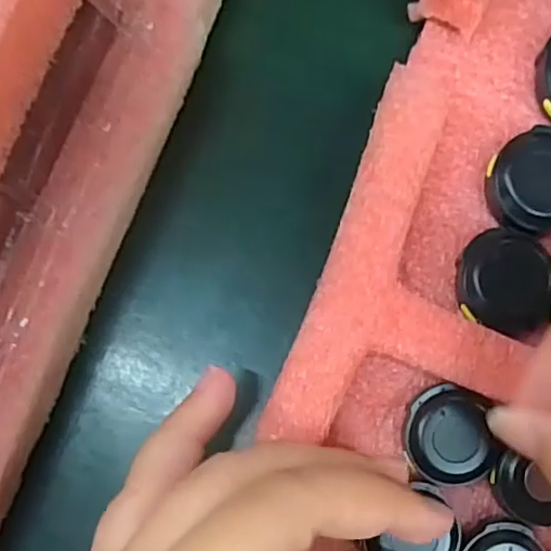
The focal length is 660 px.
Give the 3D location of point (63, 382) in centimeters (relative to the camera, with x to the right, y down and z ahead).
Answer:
(-6.2, 3.4, 21.1)

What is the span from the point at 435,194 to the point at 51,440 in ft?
0.459

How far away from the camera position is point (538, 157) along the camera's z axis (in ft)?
0.651

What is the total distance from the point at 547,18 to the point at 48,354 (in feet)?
0.593

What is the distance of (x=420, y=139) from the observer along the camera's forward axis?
0.196 metres

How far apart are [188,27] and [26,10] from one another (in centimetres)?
5.6

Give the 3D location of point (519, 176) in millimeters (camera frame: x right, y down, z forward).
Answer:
(73, -29, 198)

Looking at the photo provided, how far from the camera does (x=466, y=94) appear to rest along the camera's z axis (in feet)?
0.705

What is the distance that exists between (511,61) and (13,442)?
186 mm

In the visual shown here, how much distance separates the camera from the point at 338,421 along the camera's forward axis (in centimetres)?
19.9

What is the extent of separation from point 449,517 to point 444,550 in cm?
3.1

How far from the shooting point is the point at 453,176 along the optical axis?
0.210 metres

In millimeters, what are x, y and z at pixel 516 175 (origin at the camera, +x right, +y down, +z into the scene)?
(72, -29, 198)

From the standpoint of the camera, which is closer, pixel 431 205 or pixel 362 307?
pixel 362 307

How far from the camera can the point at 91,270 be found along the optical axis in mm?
204

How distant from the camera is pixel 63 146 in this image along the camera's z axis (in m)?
0.204

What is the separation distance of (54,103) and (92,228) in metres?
0.032

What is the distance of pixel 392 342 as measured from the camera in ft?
0.619

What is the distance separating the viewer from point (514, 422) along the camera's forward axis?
154 millimetres
